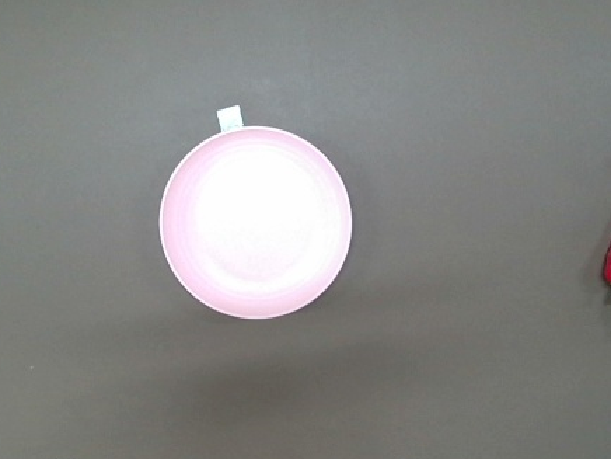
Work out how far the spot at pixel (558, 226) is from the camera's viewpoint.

23.8 inches

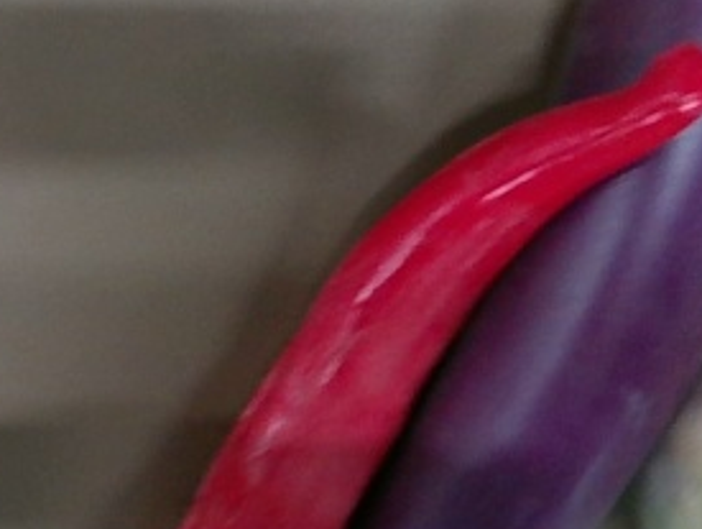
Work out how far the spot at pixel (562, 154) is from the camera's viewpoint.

6.6 inches

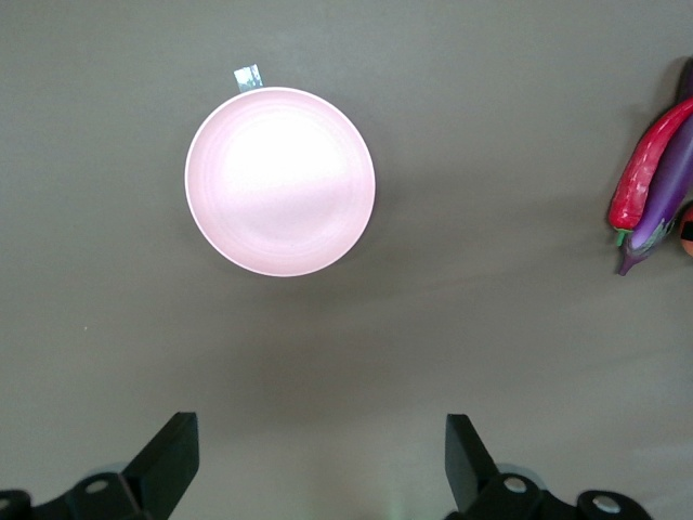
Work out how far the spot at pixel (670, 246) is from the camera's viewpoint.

20.4 inches

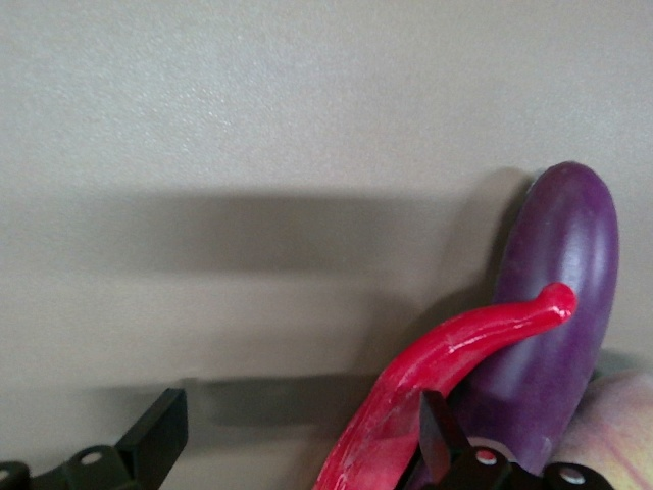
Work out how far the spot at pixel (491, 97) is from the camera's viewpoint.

5.9 inches

